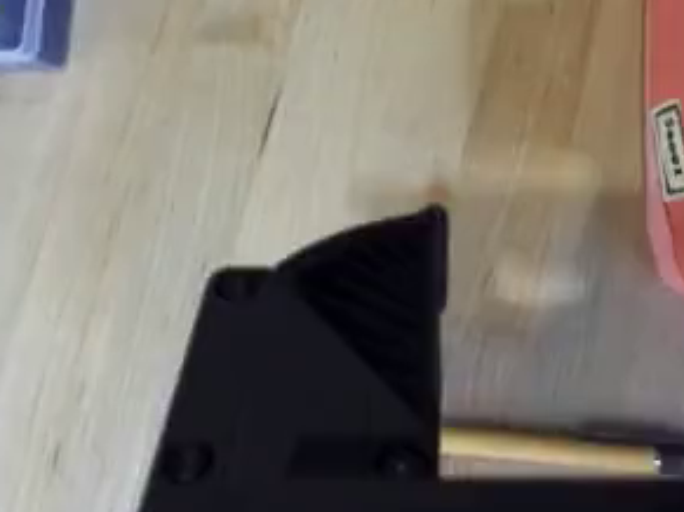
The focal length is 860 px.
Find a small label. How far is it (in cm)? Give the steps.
Pixel: (673, 153)
Edge pixels: (662, 105), (681, 195)
Size in pixels = sqrt((681 - 662)^2 + (195 - 105)^2) = 92 px
Actual size ≈ 3.4 cm
Distance from the camera = focal length * actual size / size in pixels = 860 * 3.4 / 92 = 31.8 cm
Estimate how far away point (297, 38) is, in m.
0.398
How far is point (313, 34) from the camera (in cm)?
39.7
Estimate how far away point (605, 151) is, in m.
0.372
